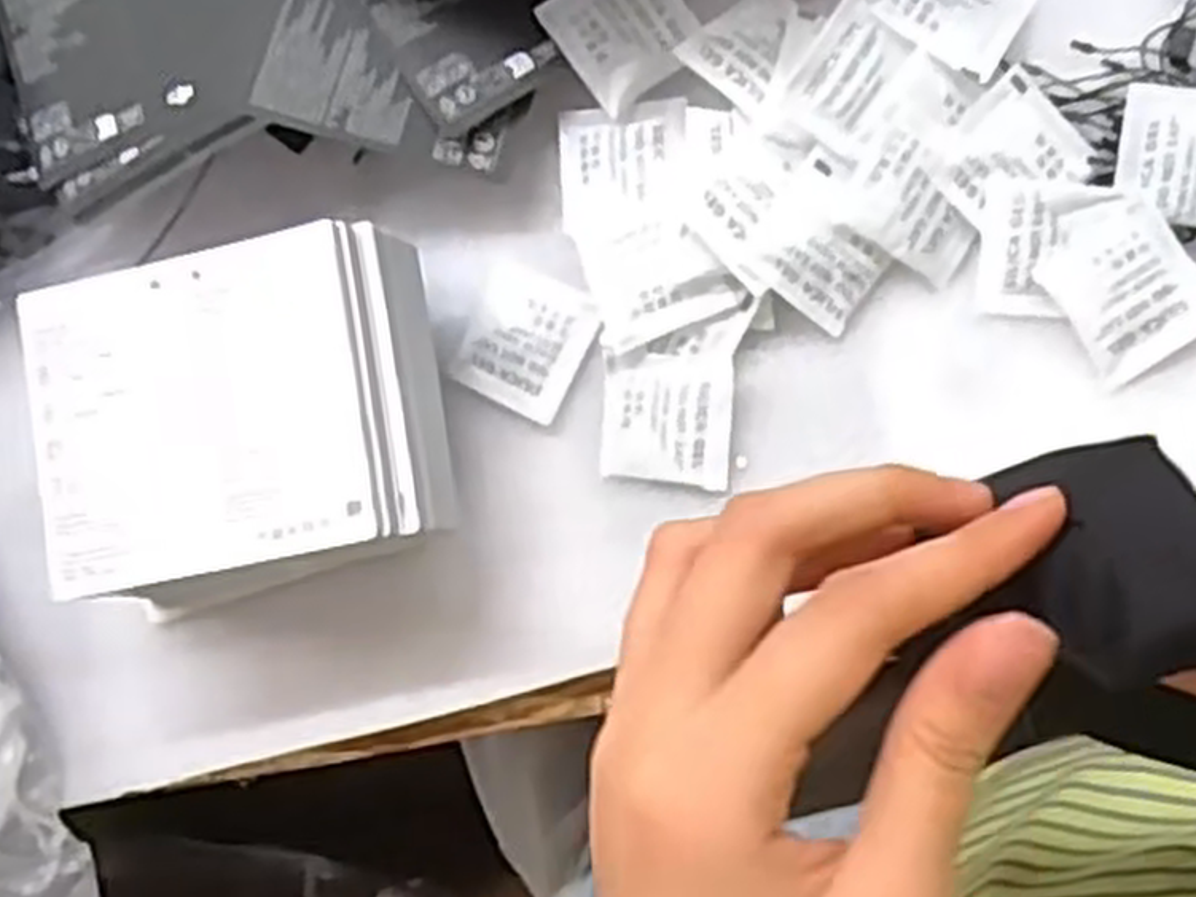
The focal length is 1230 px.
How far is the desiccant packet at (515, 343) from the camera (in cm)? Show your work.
Endpoints: (557, 279), (495, 405)
Physical size ≈ 4.5 cm
Size in the image = √((557 − 495)² + (405 − 279)²) = 140 px
Distance from the camera = focal length × physical size ÷ size in the image = 1230 × 4.5 ÷ 140 = 39.5 cm
